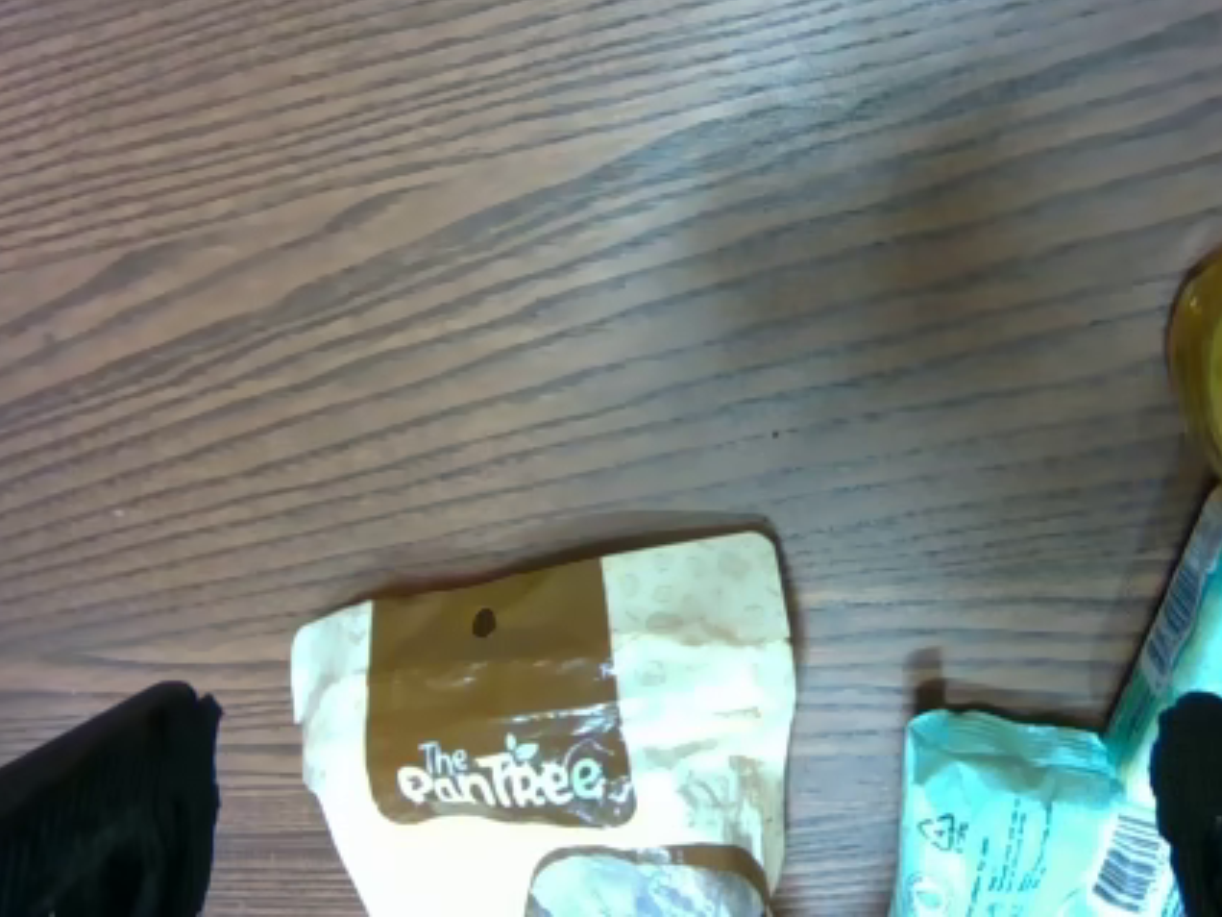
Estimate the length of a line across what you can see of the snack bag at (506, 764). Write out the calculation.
Actual span ≈ 12.9 cm
Endpoints: (319, 796), (791, 717)
Apparent span = √((791 - 319)² + (796 - 717)²) = 479 px
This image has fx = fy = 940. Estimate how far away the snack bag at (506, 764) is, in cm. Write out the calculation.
Depth = focal length · actual span / apparent span = 940 · 12.9 / 479 = 25.3 cm
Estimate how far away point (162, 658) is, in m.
0.296
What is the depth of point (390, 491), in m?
0.259
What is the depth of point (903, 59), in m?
0.199
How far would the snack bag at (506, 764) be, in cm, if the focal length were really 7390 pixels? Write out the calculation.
Depth = focal length · actual span / apparent span = 7390 · 12.9 / 479 = 199.0 cm
